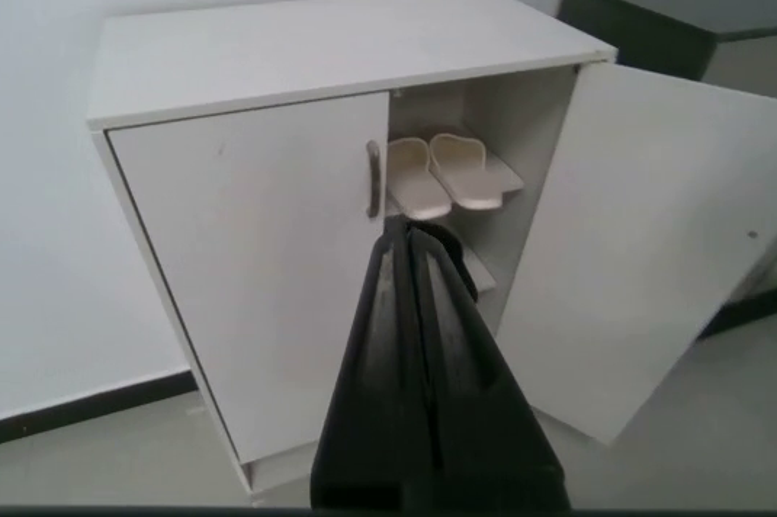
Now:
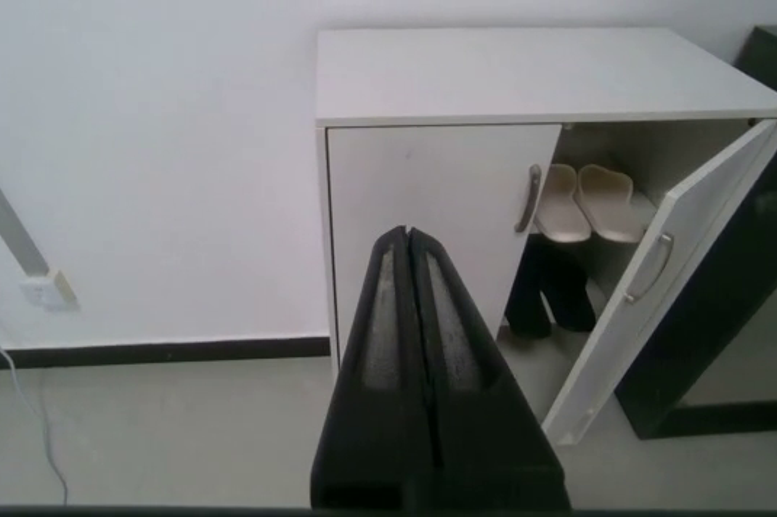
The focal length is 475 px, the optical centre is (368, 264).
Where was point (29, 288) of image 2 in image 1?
out of view
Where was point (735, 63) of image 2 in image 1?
[555, 14]
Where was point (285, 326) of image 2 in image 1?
[163, 362]
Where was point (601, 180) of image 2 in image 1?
[454, 148]
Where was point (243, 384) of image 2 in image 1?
[127, 437]
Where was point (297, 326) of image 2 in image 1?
[177, 359]
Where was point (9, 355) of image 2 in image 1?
out of view
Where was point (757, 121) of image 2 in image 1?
[580, 66]
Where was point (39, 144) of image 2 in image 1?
out of view
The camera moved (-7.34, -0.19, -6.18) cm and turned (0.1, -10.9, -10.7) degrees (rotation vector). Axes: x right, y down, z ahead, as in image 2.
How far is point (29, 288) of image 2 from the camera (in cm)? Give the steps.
Match in image 1: out of view, so can't triangulate
Estimated depth ≈ 97.2 cm
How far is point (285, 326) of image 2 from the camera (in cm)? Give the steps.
Match in image 1: (163, 362)
Lens distortion: small
Corrected for the turn = (163, 362) rotated by (-0.1, 10.9, 10.7) degrees = (249, 327)
Shift in x = 249 - 285 = -36 px
Pixels from centre = 249 - 368 = -119 px
Depth = (focal length × move right - pixels from centre × move ahead) / shift = (475 × (-7.34) - (-119) × (-6.18)) / (-36) = (-3486.5 - 735.42) / (-36) = -4221.92 / (-36) = 117.3 cm
